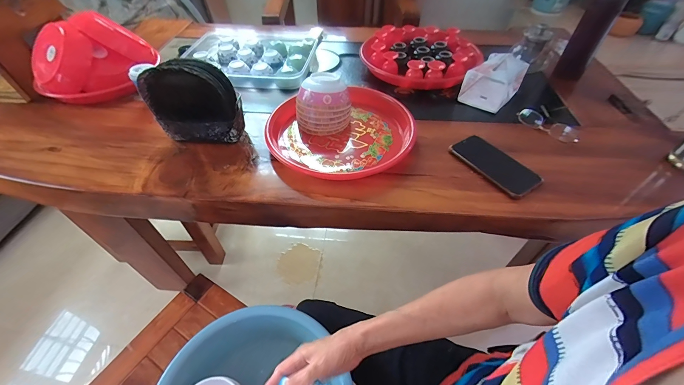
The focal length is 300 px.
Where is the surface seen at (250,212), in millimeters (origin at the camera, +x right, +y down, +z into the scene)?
(-161, 36, 523)

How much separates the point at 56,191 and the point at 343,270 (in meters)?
0.877

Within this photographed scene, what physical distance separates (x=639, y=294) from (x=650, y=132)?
0.671 meters

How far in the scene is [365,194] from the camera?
50.9cm

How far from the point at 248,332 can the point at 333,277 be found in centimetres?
62.1

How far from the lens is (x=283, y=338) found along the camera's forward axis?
58.0cm

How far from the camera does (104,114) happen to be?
2.263ft

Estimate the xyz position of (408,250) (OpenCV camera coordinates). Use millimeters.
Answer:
(274, 238, 1217)

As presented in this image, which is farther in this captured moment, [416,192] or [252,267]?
[252,267]

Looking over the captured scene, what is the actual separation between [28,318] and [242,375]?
1308 millimetres

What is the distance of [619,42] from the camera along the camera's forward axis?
1.496m

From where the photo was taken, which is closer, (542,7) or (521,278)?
(521,278)

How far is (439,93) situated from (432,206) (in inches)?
15.04

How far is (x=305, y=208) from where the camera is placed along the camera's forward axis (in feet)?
1.645

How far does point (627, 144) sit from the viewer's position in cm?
61.2

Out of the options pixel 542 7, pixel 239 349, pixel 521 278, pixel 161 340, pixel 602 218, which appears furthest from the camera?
pixel 542 7

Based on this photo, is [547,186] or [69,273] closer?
[547,186]

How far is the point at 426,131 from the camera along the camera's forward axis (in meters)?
0.625

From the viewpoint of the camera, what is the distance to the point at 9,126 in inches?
26.17

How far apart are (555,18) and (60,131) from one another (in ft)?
8.044

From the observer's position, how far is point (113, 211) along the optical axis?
57.2 centimetres

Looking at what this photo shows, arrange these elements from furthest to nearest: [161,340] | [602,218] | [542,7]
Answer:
[542,7] → [161,340] → [602,218]

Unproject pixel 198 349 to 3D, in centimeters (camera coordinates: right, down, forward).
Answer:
(-25.2, 27.6, 52.2)
